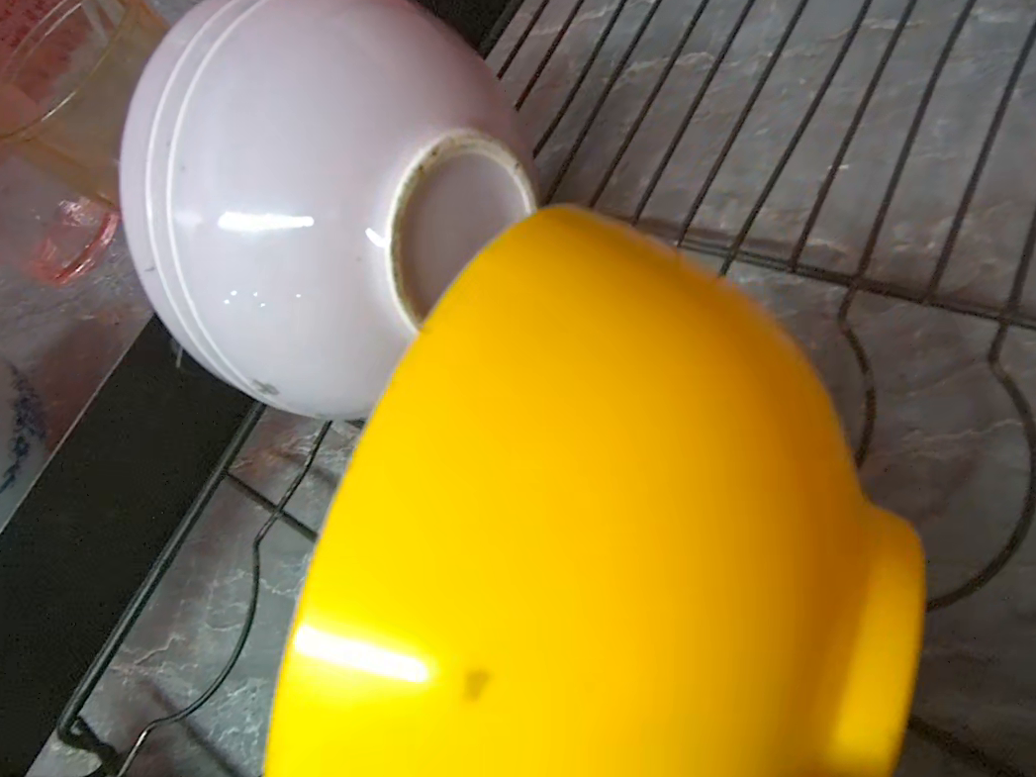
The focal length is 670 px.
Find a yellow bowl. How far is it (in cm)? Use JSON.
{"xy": [580, 599], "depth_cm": 6.1}
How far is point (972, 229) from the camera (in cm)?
18.0
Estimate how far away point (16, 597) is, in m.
0.199
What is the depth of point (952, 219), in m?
0.183
